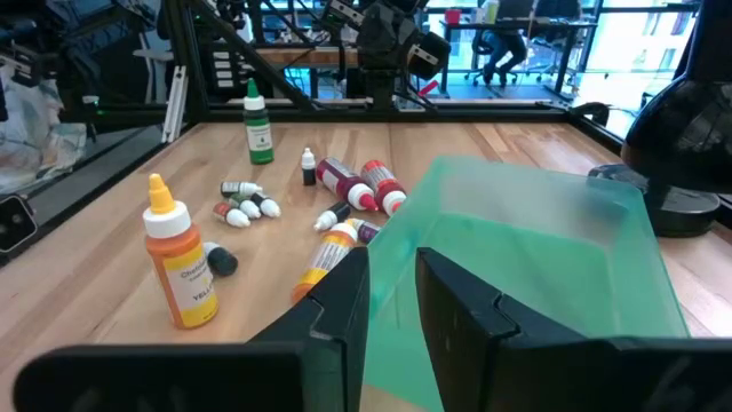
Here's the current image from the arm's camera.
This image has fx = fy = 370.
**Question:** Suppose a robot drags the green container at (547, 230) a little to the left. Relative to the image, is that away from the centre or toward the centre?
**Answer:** toward the centre

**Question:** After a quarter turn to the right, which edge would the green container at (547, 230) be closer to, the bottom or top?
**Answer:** bottom

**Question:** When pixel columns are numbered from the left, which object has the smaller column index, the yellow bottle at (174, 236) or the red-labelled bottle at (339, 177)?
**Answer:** the yellow bottle

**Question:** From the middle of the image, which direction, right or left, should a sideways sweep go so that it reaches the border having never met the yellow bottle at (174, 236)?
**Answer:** right

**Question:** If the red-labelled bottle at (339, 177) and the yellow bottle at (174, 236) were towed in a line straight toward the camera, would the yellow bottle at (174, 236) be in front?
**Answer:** yes

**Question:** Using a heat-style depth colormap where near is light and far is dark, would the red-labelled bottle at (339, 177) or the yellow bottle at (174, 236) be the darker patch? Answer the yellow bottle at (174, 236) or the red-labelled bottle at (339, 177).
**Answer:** the red-labelled bottle

